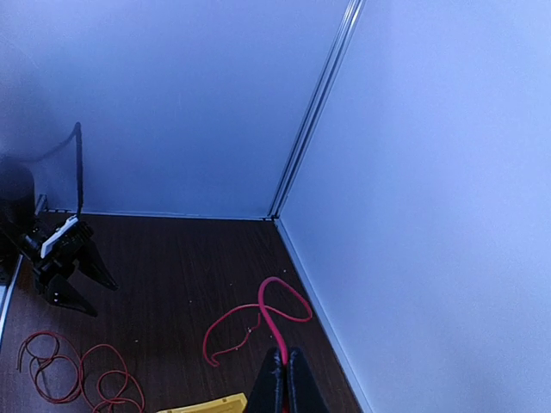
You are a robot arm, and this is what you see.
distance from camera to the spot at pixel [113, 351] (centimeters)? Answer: Roughly 43.6 centimeters
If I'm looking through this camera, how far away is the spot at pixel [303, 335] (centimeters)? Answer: Roughly 61.6 centimeters
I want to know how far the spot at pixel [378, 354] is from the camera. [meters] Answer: Roughly 0.526 meters
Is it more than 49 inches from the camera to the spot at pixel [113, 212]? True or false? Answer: False
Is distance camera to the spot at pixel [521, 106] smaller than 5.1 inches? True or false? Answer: False
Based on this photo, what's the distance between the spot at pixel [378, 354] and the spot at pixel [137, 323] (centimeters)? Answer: Roughly 49.3 centimeters
